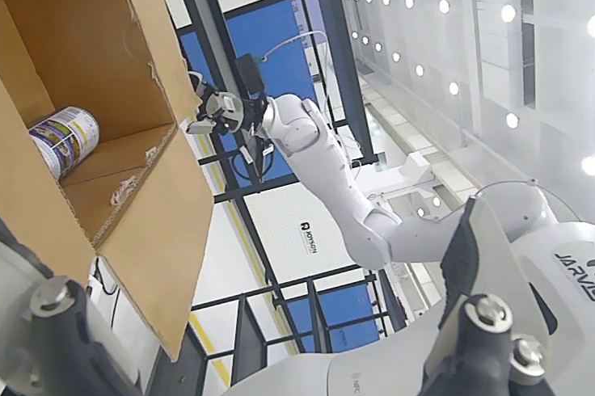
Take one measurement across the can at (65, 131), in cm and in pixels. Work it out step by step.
Real span ≈ 6.0 cm
Edges: (54, 113), (82, 160)
Span in the image = √((82 − 54)² + (160 − 113)²) = 55 px
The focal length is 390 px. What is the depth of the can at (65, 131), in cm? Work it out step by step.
Depth = focal length × real span / span in the image = 390 × 6.0 / 55 = 42.5 cm
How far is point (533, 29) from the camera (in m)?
4.51
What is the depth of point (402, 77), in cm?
675.2
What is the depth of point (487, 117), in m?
5.48
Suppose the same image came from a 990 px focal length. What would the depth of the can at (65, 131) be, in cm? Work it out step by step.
Depth = focal length × real span / span in the image = 990 × 6.0 / 55 = 108.0 cm
